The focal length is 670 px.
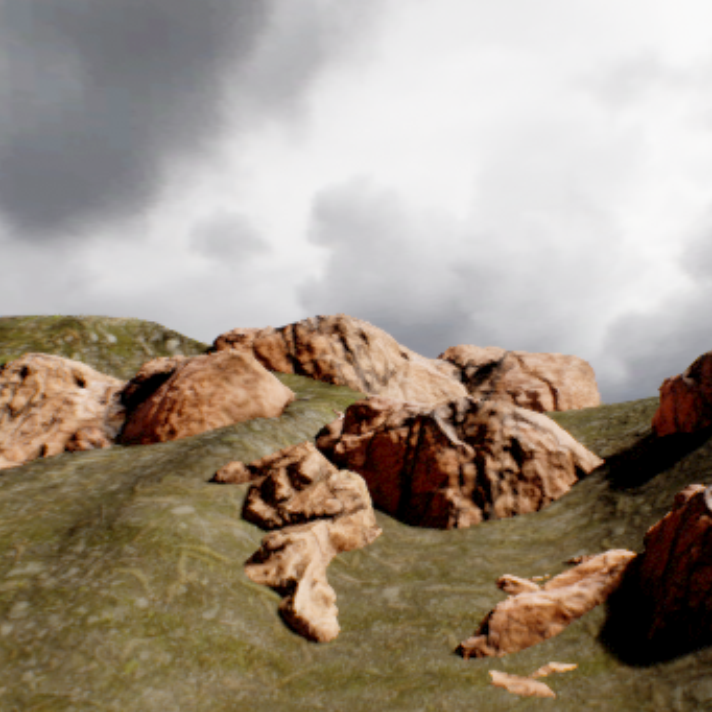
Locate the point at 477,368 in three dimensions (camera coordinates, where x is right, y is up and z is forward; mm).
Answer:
(12495, -1463, 66409)

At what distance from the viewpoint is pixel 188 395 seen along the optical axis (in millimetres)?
37461

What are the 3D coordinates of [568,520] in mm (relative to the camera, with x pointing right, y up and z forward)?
(8326, -6464, 24973)

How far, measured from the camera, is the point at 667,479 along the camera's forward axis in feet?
78.4

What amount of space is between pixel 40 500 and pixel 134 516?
6.92 metres

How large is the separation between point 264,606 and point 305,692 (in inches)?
161

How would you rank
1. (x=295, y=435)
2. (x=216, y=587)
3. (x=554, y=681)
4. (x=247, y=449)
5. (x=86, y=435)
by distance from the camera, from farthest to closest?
(x=86, y=435), (x=295, y=435), (x=247, y=449), (x=216, y=587), (x=554, y=681)

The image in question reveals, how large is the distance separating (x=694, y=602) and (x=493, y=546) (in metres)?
10.7

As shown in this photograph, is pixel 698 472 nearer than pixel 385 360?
Yes

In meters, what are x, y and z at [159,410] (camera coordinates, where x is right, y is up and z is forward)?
(-10.32, -3.05, 37.47)

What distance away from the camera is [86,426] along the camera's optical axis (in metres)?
39.9

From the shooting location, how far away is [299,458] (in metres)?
27.0

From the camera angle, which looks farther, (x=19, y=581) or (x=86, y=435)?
(x=86, y=435)

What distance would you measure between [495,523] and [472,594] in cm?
716

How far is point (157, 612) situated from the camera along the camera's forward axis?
19.3 meters

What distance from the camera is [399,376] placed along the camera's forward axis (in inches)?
2450

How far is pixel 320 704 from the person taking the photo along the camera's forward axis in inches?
615

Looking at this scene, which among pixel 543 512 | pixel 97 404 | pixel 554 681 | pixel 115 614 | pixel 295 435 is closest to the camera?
pixel 554 681

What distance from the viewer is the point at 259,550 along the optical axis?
22.3m

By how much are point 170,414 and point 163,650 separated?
20.0 m

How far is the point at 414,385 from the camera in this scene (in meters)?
61.4

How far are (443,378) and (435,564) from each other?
1573 inches

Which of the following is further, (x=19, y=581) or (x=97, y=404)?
(x=97, y=404)
